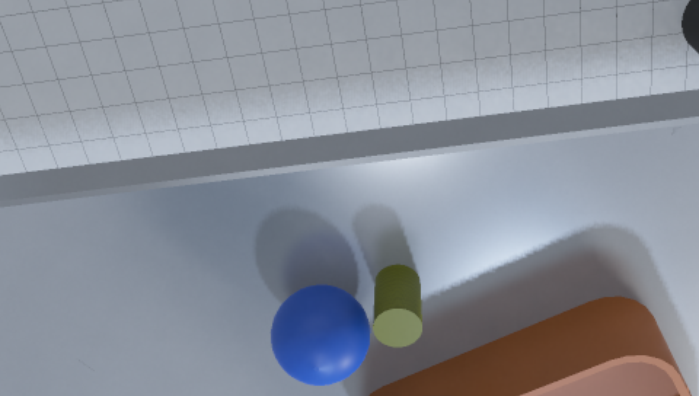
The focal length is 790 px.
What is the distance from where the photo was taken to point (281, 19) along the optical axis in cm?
94.9

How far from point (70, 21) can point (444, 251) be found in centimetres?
76.3

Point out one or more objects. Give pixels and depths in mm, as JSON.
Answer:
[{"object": "cap", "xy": [398, 306], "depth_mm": 321}, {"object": "ball", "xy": [321, 335], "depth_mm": 320}]

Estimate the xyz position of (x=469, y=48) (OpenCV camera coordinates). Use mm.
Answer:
(147, -182, 953)

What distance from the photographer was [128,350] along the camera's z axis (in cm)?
37.9

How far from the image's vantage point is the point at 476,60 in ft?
3.151

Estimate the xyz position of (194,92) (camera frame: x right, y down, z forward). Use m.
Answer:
(-0.194, -0.133, 1.002)

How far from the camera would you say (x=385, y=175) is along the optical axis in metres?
0.325

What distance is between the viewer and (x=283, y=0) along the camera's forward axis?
93.7 cm

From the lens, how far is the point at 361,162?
32.3 centimetres

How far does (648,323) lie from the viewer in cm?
33.8

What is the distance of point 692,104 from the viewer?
31.6 centimetres
